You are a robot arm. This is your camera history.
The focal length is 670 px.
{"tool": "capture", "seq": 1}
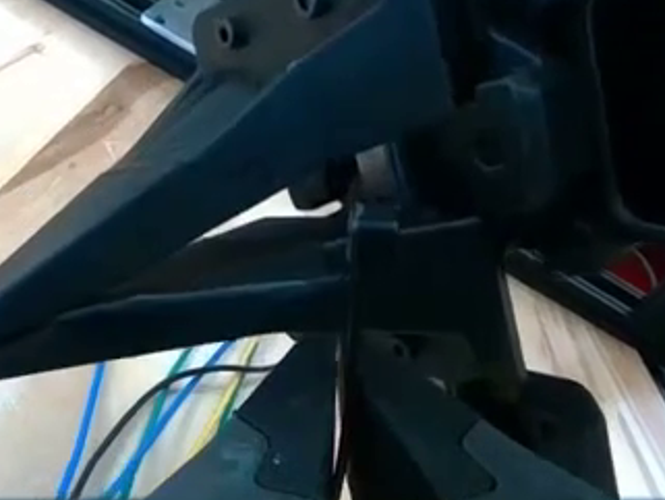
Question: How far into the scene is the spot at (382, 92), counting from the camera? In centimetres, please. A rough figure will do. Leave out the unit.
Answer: 10

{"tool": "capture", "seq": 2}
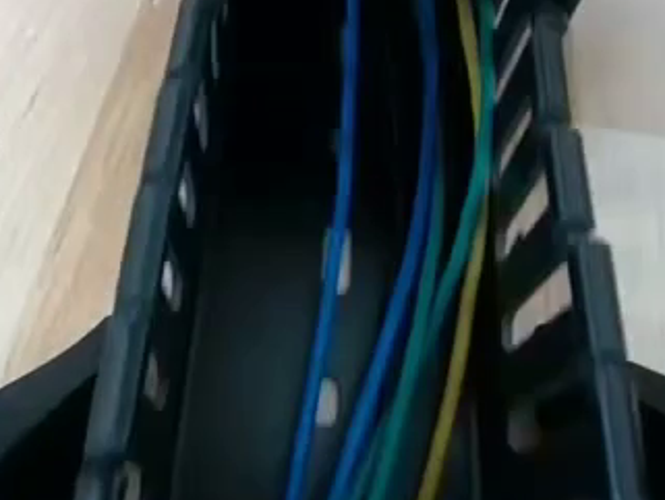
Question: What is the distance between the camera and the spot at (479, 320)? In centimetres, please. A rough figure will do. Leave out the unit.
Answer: 11

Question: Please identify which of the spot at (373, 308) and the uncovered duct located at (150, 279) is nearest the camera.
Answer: uncovered duct located at (150, 279)

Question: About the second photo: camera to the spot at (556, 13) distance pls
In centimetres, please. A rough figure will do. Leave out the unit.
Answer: 10

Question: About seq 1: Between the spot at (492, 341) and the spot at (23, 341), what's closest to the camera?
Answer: spot at (23, 341)

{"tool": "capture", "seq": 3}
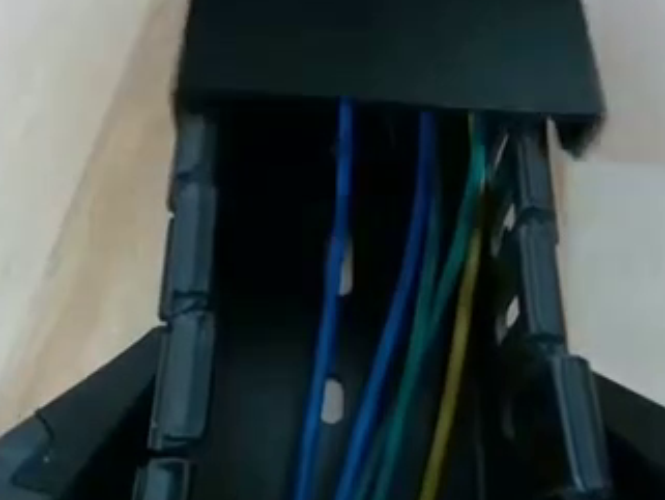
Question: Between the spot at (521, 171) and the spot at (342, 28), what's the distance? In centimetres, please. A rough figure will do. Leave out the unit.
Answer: 3

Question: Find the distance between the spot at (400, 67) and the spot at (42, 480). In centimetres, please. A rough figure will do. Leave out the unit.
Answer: 7

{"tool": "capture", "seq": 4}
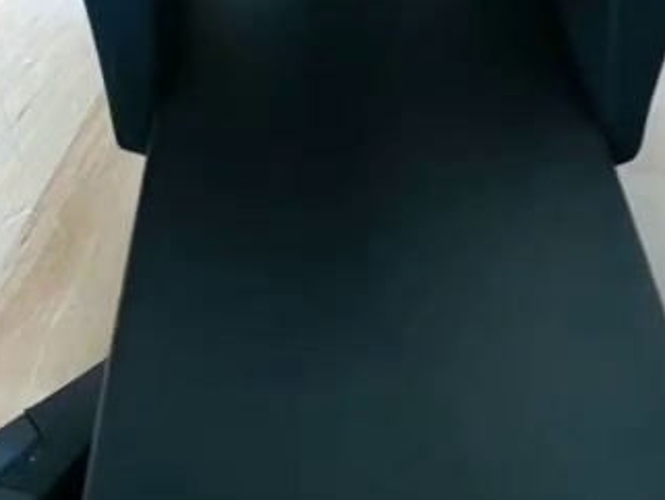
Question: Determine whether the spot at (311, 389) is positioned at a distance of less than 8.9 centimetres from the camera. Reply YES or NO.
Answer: YES.

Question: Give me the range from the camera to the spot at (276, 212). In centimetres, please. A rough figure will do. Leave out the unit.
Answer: 7

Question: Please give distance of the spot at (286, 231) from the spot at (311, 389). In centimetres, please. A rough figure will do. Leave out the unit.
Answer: 2

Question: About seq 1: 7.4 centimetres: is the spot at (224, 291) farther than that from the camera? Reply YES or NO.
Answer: YES.

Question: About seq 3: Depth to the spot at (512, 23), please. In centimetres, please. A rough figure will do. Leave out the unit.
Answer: 10

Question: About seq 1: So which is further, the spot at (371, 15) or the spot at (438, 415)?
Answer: spot at (371, 15)

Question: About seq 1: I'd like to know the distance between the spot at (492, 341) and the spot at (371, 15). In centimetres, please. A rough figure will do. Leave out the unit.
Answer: 6

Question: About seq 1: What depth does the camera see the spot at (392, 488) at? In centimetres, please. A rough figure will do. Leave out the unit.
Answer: 8

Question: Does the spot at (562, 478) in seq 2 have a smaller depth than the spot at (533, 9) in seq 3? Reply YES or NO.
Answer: YES.

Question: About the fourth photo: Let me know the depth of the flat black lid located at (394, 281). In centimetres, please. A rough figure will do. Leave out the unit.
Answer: 7

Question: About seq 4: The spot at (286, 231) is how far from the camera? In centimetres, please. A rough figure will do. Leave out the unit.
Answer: 7

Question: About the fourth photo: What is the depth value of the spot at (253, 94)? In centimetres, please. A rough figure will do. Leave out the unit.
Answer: 8

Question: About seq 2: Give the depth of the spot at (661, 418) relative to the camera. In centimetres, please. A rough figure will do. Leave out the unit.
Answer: 8

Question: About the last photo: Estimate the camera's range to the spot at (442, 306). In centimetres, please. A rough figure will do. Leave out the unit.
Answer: 7

